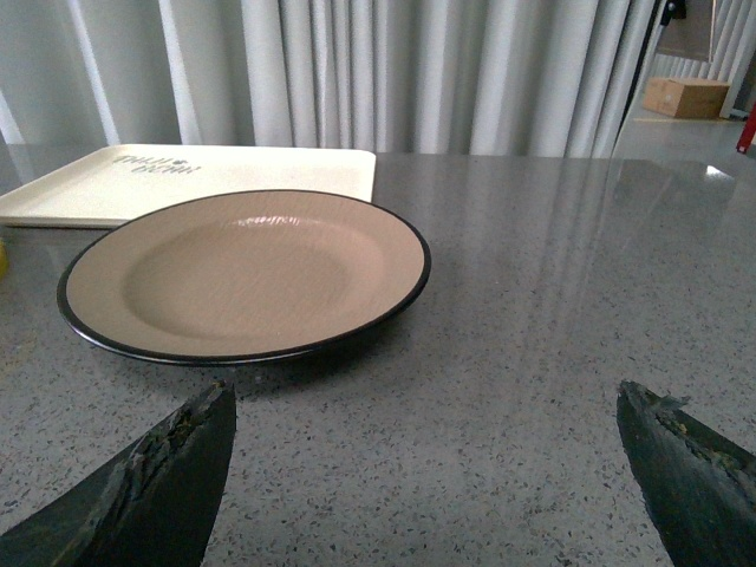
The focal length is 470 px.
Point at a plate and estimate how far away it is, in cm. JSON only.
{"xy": [255, 277], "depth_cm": 33.6}
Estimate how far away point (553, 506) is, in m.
0.204
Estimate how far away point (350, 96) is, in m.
0.683
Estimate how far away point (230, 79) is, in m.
0.697
